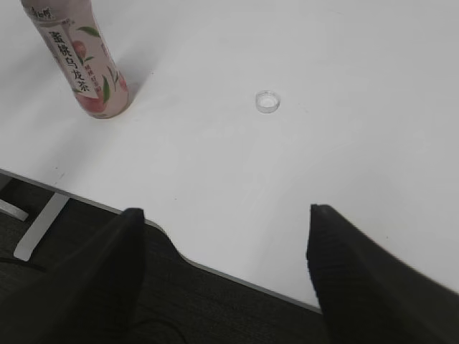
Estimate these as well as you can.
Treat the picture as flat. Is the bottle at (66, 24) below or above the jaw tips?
above

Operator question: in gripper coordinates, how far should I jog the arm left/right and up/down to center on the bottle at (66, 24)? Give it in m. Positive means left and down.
(+0.151, -0.049)

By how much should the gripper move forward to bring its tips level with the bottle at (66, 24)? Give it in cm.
27.0

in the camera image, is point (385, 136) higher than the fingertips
yes

